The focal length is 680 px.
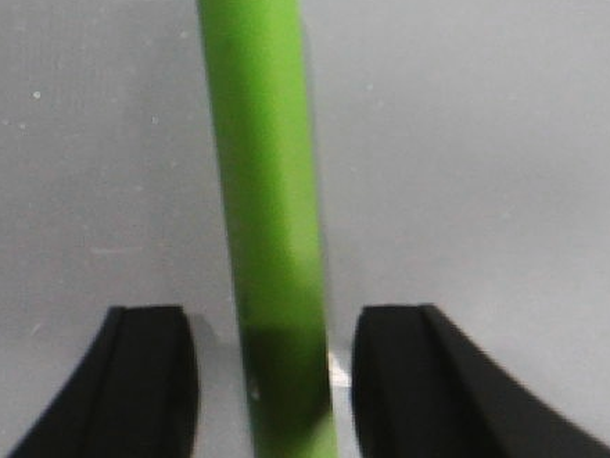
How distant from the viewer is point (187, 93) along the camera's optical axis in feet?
0.371

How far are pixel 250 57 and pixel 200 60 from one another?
1.8 centimetres

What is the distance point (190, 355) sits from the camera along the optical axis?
0.355 ft

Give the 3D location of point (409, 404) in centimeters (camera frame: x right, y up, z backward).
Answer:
(1.3, -2.2, -9.0)

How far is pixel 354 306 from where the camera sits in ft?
0.419

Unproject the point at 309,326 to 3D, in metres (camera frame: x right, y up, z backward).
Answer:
(0.001, -0.016, -0.113)

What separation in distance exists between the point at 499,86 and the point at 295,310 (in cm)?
5.2

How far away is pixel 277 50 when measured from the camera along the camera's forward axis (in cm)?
9.8

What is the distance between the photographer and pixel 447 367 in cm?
9.5

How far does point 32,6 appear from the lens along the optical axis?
0.349ft

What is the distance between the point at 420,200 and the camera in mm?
123

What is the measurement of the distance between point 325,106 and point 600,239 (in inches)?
2.21

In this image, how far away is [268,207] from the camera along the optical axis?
0.105 m

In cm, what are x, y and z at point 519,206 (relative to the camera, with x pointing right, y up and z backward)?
(3.8, 0.4, -12.6)

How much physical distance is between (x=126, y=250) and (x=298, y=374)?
1.44 inches

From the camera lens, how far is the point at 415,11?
4.49 inches

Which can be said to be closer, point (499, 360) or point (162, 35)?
point (162, 35)

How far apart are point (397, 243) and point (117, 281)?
0.166ft
